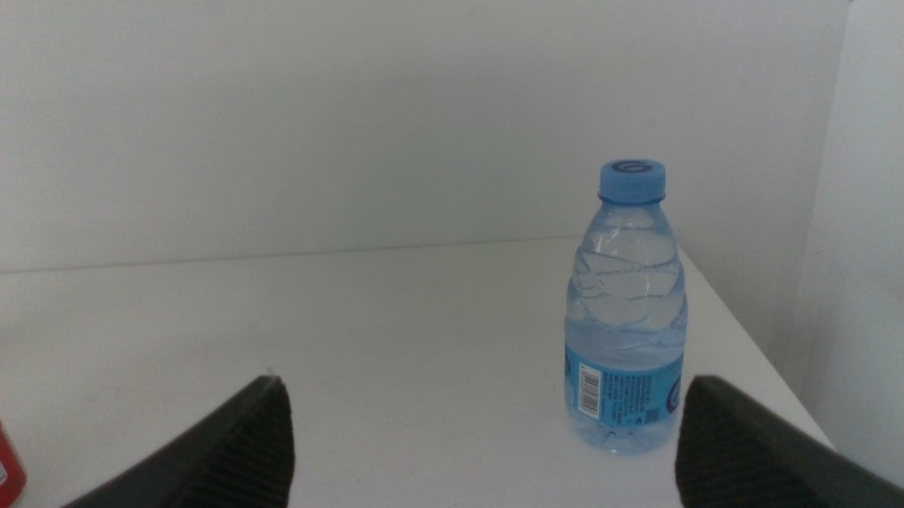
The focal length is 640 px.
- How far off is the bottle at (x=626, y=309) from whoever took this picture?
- 13.2 inches
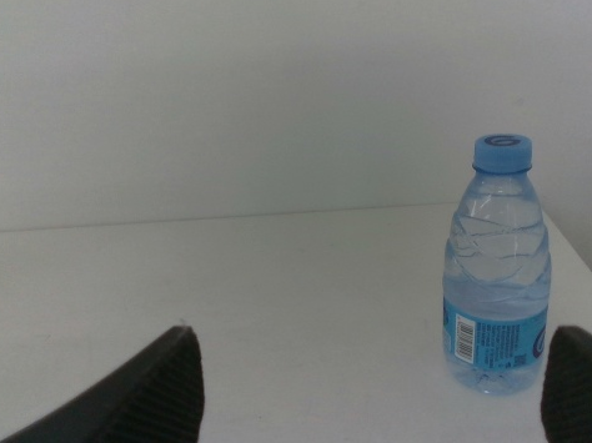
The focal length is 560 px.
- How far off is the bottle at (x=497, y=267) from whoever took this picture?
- 13.2 inches
